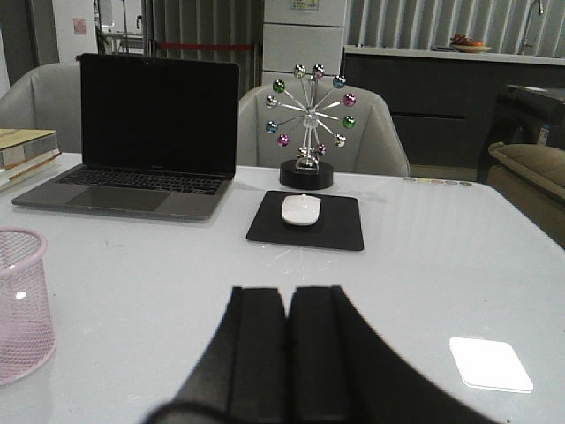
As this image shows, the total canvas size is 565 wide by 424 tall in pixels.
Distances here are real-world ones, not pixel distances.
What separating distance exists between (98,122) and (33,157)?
128mm

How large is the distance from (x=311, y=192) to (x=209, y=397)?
28.45 inches

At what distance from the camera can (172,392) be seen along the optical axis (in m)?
0.346

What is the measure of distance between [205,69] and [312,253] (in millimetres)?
421

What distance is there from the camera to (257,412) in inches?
2.86

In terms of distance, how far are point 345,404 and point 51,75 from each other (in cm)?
132.4

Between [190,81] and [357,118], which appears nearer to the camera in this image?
[190,81]

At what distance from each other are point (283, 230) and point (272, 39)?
277.5 centimetres

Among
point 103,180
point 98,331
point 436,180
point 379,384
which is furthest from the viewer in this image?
point 436,180

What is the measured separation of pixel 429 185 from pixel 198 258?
50.7 centimetres

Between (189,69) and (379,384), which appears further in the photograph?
(189,69)

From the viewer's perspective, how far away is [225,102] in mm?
802

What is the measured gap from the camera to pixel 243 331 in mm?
94

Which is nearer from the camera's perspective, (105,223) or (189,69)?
(105,223)

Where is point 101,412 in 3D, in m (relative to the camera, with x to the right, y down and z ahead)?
(-0.133, 0.156, 0.326)

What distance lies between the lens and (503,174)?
1.518 m

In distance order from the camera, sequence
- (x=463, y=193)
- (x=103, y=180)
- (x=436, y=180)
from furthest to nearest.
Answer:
(x=436, y=180) → (x=463, y=193) → (x=103, y=180)

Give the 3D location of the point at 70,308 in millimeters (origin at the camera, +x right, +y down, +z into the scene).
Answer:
(-210, 107, 438)

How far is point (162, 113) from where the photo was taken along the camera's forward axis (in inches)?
32.08

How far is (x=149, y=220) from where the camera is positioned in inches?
25.20

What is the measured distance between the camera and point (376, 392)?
0.245 feet

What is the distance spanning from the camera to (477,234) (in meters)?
0.649

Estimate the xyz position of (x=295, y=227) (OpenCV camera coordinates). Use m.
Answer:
(0.023, 0.038, 0.639)
